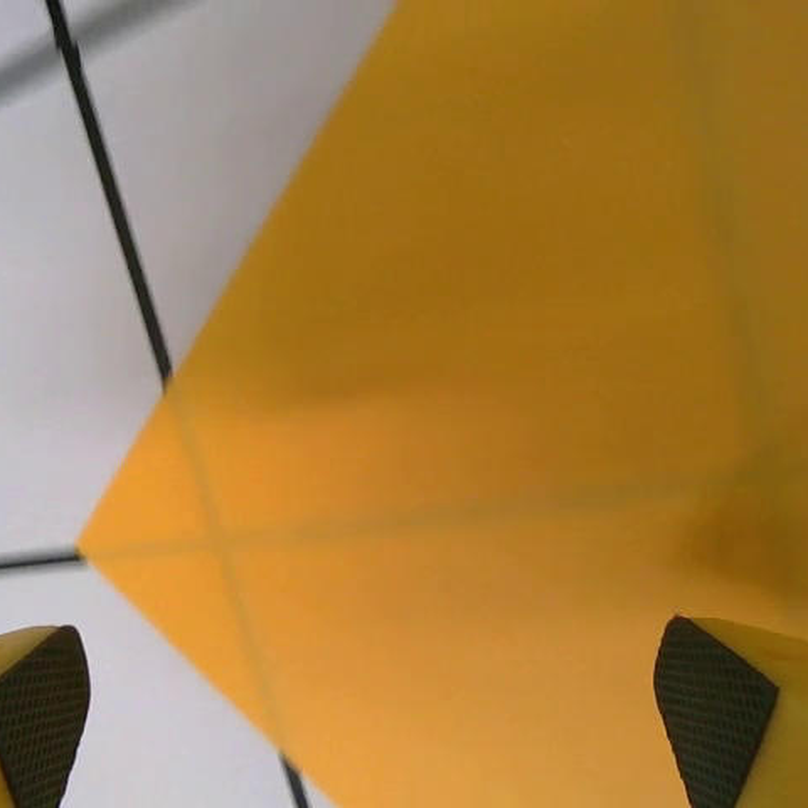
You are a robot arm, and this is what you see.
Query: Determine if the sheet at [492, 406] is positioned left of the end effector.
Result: no
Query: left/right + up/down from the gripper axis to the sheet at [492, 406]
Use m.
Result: right by 0.020, up by 0.024
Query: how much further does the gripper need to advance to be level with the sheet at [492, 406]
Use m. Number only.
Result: 0.032
